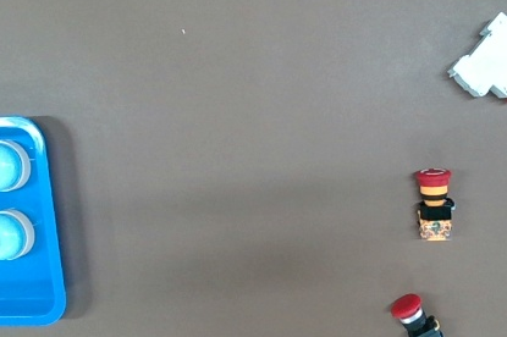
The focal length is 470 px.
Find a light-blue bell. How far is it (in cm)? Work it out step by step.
Pixel: (0, 163)
Endpoints: (0, 141), (0, 191)
Size in the image = 191 - 141 = 50 px
Physical size ~ 6.0 cm
Distance from the camera = focal length * physical size / size in the image = 470 * 6.0 / 50 = 56.4 cm
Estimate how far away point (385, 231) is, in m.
0.555
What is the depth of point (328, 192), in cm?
55.6
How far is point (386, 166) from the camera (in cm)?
54.4
